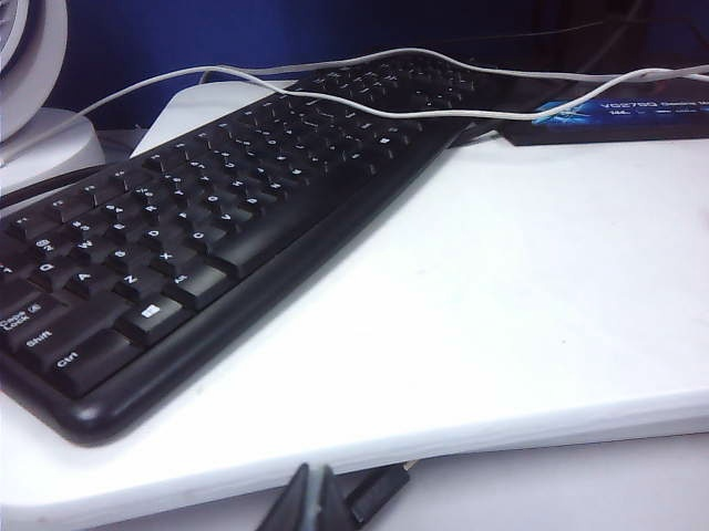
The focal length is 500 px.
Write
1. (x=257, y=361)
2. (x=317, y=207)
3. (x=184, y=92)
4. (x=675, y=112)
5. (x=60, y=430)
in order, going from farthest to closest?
(x=184, y=92) → (x=675, y=112) → (x=317, y=207) → (x=257, y=361) → (x=60, y=430)

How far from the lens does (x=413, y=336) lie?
8.39 inches

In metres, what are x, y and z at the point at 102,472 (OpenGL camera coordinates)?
(-0.086, -0.068, -0.167)

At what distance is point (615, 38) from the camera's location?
0.448 m

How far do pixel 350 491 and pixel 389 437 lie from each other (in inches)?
0.96

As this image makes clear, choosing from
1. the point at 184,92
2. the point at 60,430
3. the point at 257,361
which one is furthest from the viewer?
the point at 184,92

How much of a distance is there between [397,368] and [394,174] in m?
0.143

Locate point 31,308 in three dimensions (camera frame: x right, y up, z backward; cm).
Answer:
(-13.1, -1.6, -19.9)

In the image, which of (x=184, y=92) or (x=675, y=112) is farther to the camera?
(x=184, y=92)

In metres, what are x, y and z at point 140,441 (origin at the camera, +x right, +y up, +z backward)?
(-0.078, -0.061, -0.177)

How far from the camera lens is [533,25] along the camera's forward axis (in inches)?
21.10

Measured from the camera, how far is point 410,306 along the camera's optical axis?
0.749 ft

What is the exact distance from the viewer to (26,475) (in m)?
0.167

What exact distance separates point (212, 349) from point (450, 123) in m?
0.249

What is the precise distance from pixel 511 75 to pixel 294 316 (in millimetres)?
341

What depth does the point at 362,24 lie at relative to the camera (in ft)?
1.750

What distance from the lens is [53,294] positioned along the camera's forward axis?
207 mm

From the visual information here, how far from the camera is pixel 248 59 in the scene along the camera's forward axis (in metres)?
0.544

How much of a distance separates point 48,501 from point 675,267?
27.6 centimetres

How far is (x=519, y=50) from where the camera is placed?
51.5 centimetres

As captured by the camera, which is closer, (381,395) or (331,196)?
(381,395)

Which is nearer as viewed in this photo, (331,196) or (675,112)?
(331,196)

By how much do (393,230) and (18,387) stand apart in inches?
7.26
